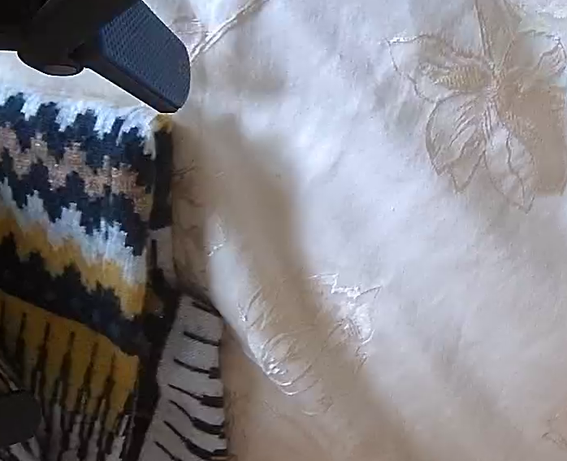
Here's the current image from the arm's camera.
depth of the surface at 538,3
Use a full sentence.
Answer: The scene depth at the surface at 538,3 is 17.7cm.
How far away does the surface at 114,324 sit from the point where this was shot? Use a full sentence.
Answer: Measured from the camera, the surface at 114,324 is 22.5cm away.
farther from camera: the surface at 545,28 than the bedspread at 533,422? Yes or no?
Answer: no
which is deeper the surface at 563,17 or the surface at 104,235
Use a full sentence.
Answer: Looking at the surface at 563,17 and the surface at 104,235, the one further back is the surface at 104,235.
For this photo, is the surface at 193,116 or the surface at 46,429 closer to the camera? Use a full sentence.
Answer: Of the two, the surface at 193,116 and the surface at 46,429, the one nearest the camera is the surface at 193,116.
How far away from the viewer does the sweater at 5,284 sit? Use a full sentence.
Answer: The sweater at 5,284 sits 22.8cm from the camera.
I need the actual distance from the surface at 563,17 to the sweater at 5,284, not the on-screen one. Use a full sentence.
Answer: Between the surface at 563,17 and the sweater at 5,284, the distance is 23.0cm.
